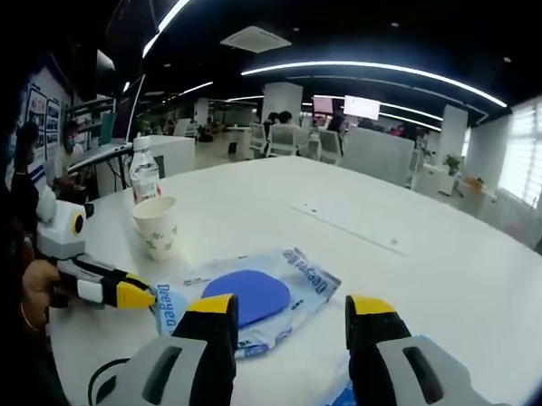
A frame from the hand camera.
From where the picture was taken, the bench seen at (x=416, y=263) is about 27.1cm away.
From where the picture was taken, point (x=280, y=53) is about 322.4cm away.
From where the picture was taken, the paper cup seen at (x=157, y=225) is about 22.4cm away.
